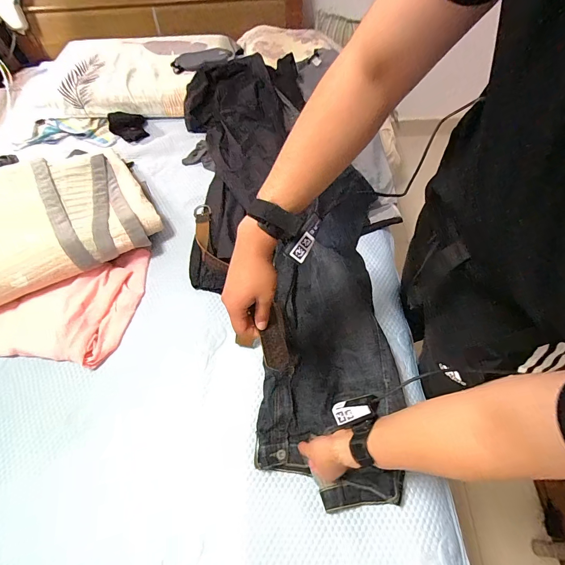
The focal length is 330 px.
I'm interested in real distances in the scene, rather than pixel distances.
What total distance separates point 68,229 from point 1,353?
0.335 meters

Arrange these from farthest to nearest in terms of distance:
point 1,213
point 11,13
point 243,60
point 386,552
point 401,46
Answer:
1. point 11,13
2. point 243,60
3. point 1,213
4. point 386,552
5. point 401,46

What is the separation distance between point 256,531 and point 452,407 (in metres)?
0.437

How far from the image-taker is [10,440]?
0.686 meters

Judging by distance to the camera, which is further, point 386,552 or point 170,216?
point 170,216

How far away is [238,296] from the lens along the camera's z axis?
430 millimetres

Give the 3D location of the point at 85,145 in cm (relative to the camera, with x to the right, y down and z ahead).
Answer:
(-70.4, -48.8, 117.0)

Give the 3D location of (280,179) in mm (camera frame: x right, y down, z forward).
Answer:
(-3, -126, 401)

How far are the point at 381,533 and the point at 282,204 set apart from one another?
0.601m

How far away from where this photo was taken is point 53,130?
1210mm

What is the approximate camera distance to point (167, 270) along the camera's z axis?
893mm

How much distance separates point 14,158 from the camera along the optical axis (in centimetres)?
113.6

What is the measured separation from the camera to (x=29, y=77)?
1464 millimetres

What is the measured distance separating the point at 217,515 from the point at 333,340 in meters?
0.403

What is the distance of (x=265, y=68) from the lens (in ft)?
3.604

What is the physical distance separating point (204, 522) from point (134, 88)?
1.311 metres

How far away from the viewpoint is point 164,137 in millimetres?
1192

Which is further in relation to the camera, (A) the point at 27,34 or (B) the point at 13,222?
(A) the point at 27,34

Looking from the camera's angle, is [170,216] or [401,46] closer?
[401,46]

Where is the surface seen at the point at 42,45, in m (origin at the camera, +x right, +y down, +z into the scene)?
(-1.062, -1.051, 1.449)

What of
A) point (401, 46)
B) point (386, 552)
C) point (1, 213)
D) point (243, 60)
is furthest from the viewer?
point (243, 60)

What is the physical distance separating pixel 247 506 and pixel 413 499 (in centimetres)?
30.6

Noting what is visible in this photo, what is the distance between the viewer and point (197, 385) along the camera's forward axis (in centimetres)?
73.4
